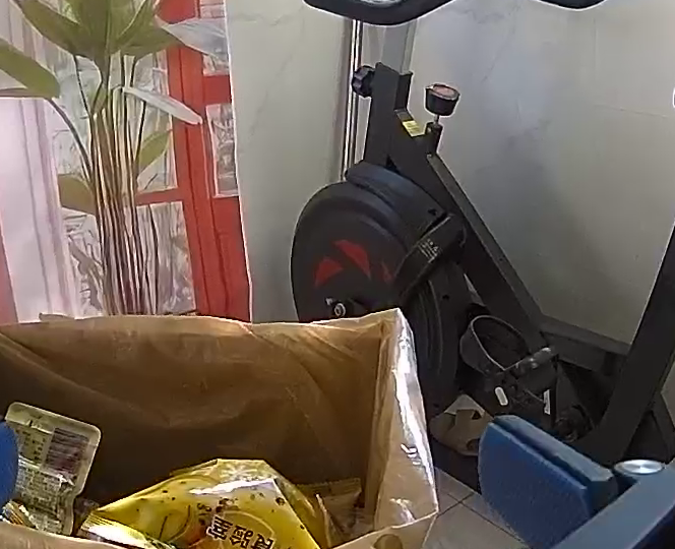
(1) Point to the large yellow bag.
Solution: (x=221, y=523)
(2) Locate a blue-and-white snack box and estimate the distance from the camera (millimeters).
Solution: not found
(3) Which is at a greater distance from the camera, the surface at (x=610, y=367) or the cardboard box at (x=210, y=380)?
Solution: surface at (x=610, y=367)
